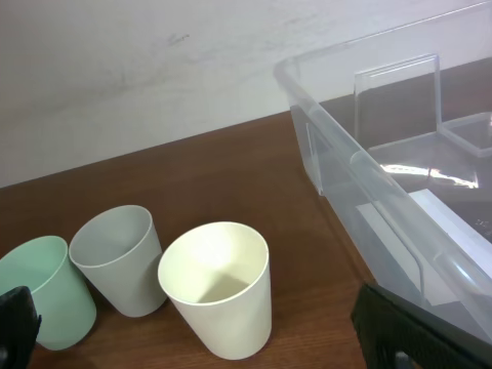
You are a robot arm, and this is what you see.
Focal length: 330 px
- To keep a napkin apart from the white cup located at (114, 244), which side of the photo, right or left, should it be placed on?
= right
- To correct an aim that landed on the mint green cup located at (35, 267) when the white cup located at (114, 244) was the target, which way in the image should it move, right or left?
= right
